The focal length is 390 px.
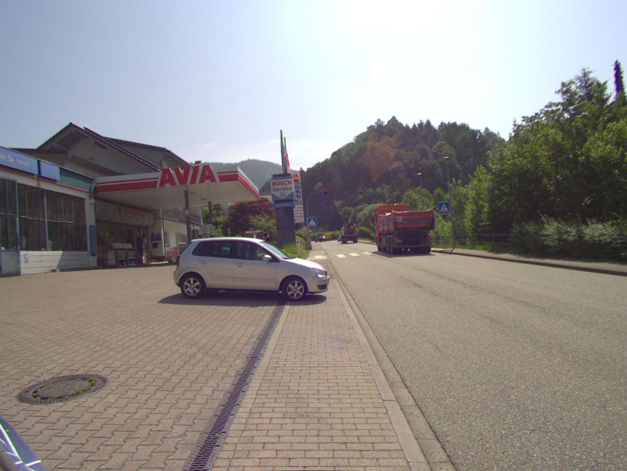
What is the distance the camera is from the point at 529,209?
19546mm

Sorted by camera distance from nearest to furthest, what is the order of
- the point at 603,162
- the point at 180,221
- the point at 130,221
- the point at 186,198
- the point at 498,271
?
the point at 498,271 < the point at 603,162 < the point at 186,198 < the point at 130,221 < the point at 180,221

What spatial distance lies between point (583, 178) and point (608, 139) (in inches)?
65.1

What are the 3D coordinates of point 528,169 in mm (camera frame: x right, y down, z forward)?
(10286, -3074, 18760)

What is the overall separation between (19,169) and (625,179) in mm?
22362

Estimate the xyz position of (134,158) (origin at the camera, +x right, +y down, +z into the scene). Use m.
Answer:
(-12.67, -5.25, 27.51)

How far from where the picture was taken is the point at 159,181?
21.1 m

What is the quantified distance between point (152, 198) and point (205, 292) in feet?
51.7

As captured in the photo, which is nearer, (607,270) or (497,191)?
(607,270)

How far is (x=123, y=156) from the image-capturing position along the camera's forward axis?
90.9ft

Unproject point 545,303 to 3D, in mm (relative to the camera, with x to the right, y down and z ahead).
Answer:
(4127, 1169, 6978)

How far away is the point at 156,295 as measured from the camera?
9.98 m

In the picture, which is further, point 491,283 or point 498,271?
point 498,271

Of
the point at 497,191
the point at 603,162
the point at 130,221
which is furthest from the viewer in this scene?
the point at 130,221

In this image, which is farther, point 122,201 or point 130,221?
point 130,221

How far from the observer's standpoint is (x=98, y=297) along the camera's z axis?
31.2 ft

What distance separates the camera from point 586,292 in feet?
25.0

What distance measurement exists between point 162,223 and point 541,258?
24596 mm

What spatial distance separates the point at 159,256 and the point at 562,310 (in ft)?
89.9

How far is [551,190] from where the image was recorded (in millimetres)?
19015

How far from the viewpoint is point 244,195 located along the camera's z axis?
83.9ft

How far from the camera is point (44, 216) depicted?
56.8ft

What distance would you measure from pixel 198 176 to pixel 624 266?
1847cm
